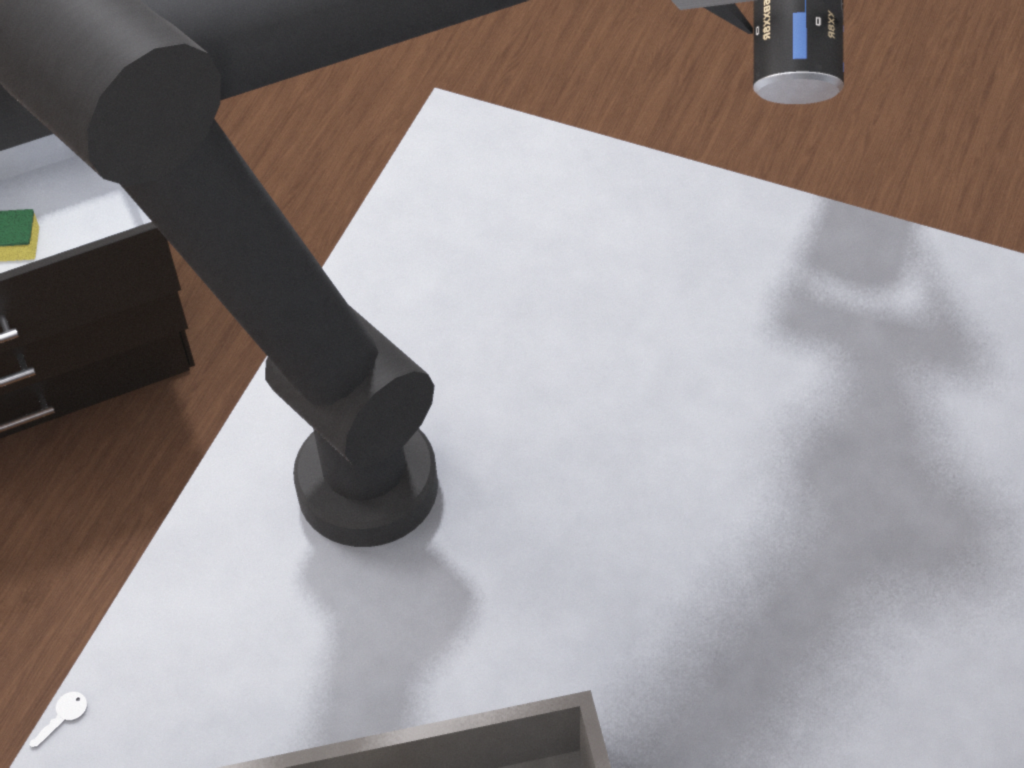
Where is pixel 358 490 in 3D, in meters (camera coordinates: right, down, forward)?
(-0.119, 0.083, 1.405)

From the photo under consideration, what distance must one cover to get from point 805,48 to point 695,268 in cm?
22.2

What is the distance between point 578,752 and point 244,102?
1866 millimetres

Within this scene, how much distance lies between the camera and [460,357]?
154.0 centimetres

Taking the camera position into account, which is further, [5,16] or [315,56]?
[315,56]

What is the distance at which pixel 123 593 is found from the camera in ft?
4.638

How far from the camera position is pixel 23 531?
248.9cm

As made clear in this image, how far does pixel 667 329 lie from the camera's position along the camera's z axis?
5.087 feet

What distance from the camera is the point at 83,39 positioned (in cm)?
93.7

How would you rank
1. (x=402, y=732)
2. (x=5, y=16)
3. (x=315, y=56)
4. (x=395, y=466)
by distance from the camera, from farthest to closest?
1. (x=395, y=466)
2. (x=402, y=732)
3. (x=315, y=56)
4. (x=5, y=16)

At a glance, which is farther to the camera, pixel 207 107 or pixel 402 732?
pixel 402 732

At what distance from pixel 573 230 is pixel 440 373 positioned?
0.194m

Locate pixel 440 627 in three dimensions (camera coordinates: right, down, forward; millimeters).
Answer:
(-55, 186, 1387)

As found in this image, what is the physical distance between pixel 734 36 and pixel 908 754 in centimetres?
190.8

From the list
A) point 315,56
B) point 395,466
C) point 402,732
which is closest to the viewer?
point 315,56

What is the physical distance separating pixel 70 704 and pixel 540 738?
35.6 centimetres

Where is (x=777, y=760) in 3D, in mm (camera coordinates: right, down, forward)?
(192, 273, 1314)

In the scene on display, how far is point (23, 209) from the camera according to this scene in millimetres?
2252

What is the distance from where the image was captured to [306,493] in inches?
55.97

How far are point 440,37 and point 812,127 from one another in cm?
64.1

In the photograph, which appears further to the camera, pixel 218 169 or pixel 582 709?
pixel 582 709

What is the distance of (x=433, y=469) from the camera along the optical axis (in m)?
1.434

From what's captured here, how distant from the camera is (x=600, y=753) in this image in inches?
48.83
